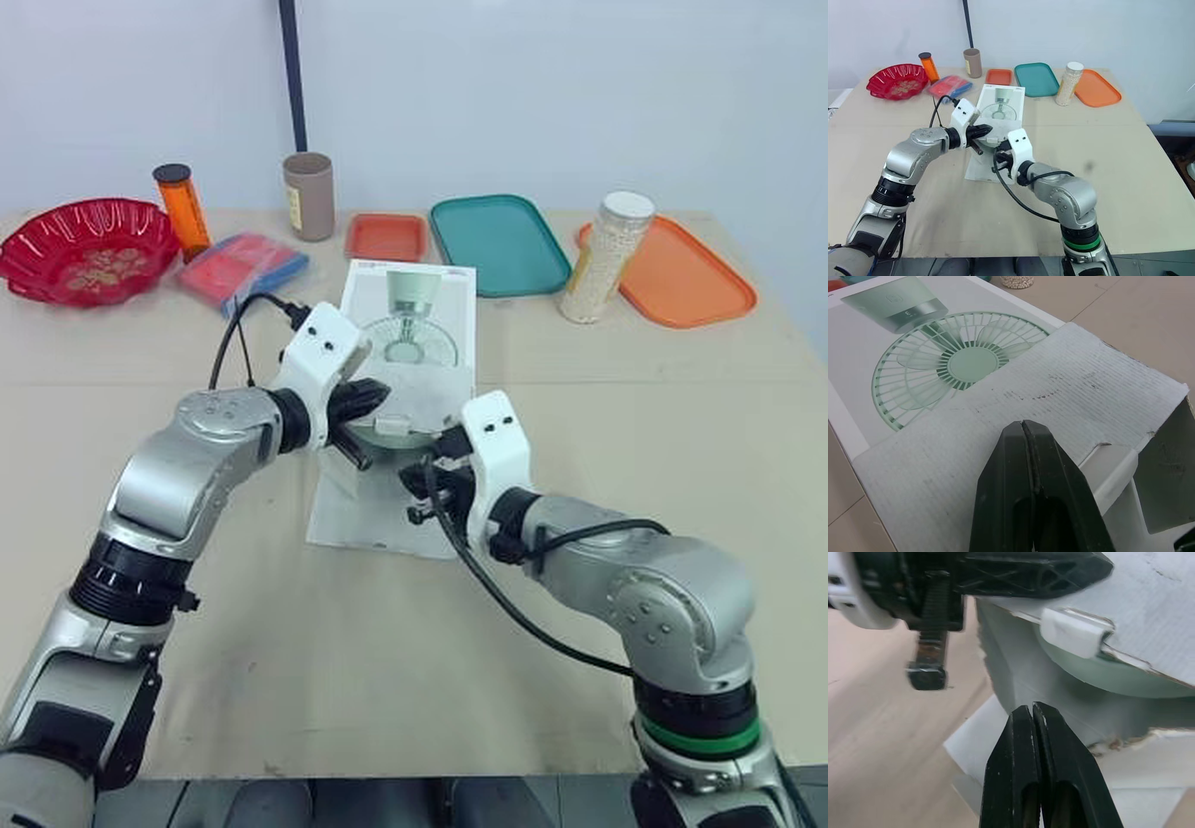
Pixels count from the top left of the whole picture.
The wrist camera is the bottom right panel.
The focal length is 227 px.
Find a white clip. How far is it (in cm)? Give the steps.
Location: (1075, 633)
Opposite edges: (1040, 621), (1103, 641)
Apparent span = √((1103 − 1040)² + (641 − 621)²) = 66 px
Physical span ≈ 2.9 cm
Depth = focal length × physical span / apparent span = 227 × 2.9 / 66 = 10.0 cm
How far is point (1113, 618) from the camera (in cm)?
9.9
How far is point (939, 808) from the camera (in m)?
0.185
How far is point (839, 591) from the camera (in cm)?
9.0
